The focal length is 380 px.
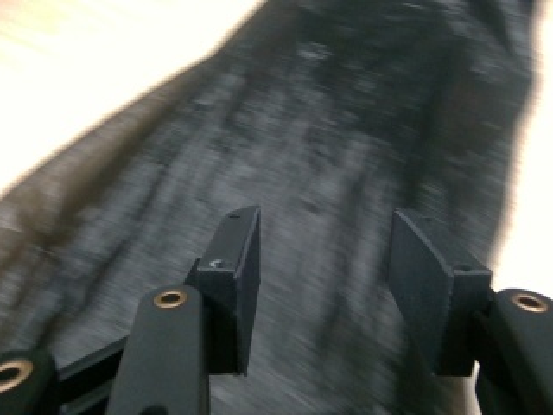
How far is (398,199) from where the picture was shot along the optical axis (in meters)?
0.204

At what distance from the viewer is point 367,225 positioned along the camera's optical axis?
0.196 m

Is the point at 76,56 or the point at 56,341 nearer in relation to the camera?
the point at 56,341

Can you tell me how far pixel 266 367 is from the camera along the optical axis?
158mm

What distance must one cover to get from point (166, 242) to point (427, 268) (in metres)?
0.143

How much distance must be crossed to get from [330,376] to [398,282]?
80mm

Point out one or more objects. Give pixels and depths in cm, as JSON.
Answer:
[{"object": "blurred black bag", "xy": [286, 156], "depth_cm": 22.2}]

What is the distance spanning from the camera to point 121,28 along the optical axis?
295 millimetres

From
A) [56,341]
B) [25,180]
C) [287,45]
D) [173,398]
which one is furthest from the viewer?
[287,45]

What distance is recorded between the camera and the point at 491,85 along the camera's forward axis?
0.254 meters

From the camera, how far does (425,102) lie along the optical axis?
0.245 m

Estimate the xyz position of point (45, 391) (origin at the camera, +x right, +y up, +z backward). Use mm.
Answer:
(-33, -26, -54)

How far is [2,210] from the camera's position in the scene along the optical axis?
204mm

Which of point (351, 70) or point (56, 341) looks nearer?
point (56, 341)

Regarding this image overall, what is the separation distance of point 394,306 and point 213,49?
8.68 inches

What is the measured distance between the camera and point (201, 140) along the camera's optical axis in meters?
0.229

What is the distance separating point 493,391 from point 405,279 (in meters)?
0.031

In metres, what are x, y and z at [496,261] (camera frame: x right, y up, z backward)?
(0.109, -0.027, -0.182)
